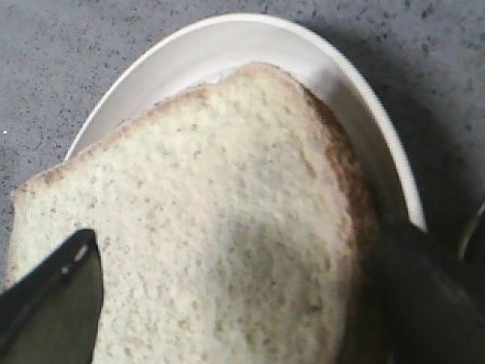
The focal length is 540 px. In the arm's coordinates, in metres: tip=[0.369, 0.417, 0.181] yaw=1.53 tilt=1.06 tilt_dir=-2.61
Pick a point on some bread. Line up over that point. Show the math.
Bread: at (224, 200)
Going straight down, the gripper lands at: (289, 270)
Offset right in the image ≈ -0.016 m
Offset up in the image ≈ 0.020 m
Image right, in the arm's axes = (cos(yaw), sin(yaw)) = (cos(1.53), sin(1.53)) = (0.041, 0.999)
Image up, in the arm's axes = (-sin(yaw), cos(yaw)) = (-0.999, 0.041)
Move = offset right * image right + offset up * image up = -0.016 * (0.041, 0.999) + 0.020 * (-0.999, 0.041) = (-0.021, -0.015) m
Target = tip + move = (0.369, 0.417) + (-0.021, -0.015) = (0.348, 0.402) m
Distance to move = sqrt((-0.021)^2 + (-0.015)^2) = 0.026 m
Lined up before the move (within 0.02 m)? 0.026 >= 0.02, so no
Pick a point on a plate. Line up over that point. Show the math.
Plate: at (217, 44)
Going straight down, the gripper lands at: (289, 270)
Offset right in the image ≈ -0.046 m
Offset up in the image ≈ 0.096 m
Image right, in the arm's axes = (cos(yaw), sin(yaw)) = (cos(1.53), sin(1.53)) = (0.041, 0.999)
Image up, in the arm's axes = (-sin(yaw), cos(yaw)) = (-0.999, 0.041)
Move = offset right * image right + offset up * image up = -0.046 * (0.041, 0.999) + 0.096 * (-0.999, 0.041) = (-0.098, -0.042) m
Target = tip + move = (0.369, 0.417) + (-0.098, -0.042) = (0.271, 0.375) m
Distance to move = sqrt((-0.098)^2 + (-0.042)^2) = 0.107 m
Lined up before the move (within 0.02 m)? 0.107 >= 0.02, so no
